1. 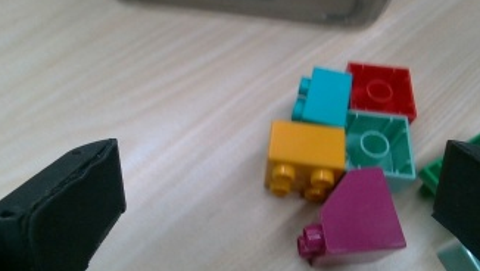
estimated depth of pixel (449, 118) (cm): 17.6
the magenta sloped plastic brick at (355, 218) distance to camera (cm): 11.8
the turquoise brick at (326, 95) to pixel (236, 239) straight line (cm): 7.8
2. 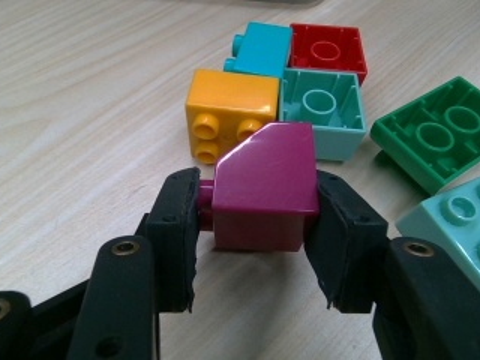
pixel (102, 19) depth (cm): 18.7
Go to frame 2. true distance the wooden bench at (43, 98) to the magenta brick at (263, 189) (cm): 12.9
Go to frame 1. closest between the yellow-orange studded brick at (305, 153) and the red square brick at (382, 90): yellow-orange studded brick
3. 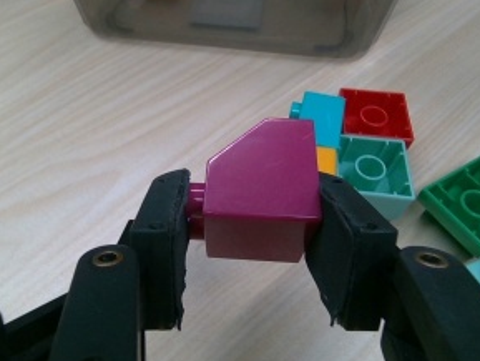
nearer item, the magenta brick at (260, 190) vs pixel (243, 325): magenta brick at (260, 190)
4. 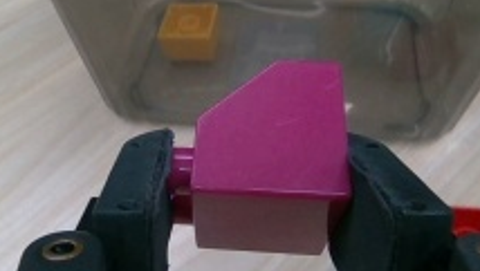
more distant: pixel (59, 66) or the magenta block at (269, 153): pixel (59, 66)
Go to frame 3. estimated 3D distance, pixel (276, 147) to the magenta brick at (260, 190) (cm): 1.4
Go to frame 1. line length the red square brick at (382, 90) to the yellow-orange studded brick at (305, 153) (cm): 6.4
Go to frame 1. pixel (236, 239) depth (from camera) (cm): 14.5
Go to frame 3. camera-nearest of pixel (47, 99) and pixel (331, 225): pixel (331, 225)
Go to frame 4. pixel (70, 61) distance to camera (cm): 31.7
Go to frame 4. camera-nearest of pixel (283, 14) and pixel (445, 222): pixel (445, 222)
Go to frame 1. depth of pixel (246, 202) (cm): 15.4
